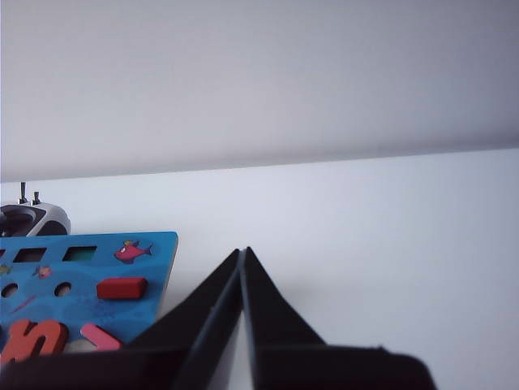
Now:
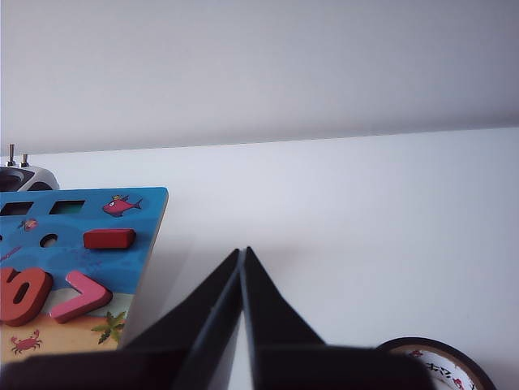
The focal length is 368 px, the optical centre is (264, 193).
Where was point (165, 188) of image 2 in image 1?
[174, 233]
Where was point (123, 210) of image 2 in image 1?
[134, 257]
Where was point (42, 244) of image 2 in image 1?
[56, 293]
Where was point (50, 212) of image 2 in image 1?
[63, 258]
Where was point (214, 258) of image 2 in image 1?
hidden
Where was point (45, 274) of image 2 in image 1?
[61, 325]
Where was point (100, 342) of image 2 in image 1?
out of view
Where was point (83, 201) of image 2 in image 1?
[95, 247]
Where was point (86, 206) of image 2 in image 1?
[98, 253]
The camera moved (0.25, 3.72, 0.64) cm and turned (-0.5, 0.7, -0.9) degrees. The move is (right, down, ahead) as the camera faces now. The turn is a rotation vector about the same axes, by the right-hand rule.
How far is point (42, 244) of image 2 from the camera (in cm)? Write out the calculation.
Match in image 1: (56, 293)
Lens distortion: small
Without the rotation = (56, 293) rotated by (0.5, -0.7, 0.9) degrees = (49, 287)
Shift in y = 287 - 244 = 43 px
Pixels from centre = 287 - 193 = 94 px
Depth = (focal length · move down - pixels from centre · move ahead) / shift = (368 · 3.72 - 94 · 0.64) / 43 = (1368.96 - 60.16) / 43 = 1308.8 / 43 = 30.4 cm
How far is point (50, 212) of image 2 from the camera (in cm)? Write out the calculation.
Match in image 1: (63, 258)
Lens distortion: small
Without the rotation = (63, 258) rotated by (0.5, -0.7, 0.9) degrees = (56, 252)
Shift in y = 252 - 212 = 40 px
Pixels from centre = 252 - 193 = 59 px
Depth = (focal length · move down - pixels from centre · move ahead) / shift = (368 · 3.72 - 59 · 0.64) / 40 = (1368.96 - 37.76) / 40 = 1331.2 / 40 = 33.3 cm
